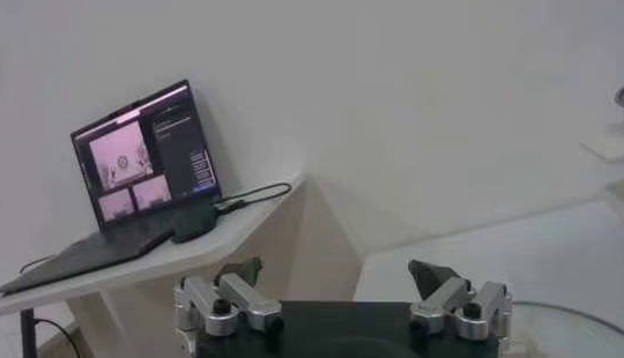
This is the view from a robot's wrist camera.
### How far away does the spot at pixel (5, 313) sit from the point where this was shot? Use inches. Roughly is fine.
The depth is 25 in.

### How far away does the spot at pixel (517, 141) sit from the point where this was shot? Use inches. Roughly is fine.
The depth is 25 in.

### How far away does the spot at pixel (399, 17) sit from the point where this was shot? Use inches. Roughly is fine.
The depth is 26 in.

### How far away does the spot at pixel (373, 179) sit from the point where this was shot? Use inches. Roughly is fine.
The depth is 29 in.

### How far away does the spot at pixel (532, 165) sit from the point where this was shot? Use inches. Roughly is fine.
The depth is 25 in.

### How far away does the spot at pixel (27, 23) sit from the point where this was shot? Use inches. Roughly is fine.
The depth is 34 in.

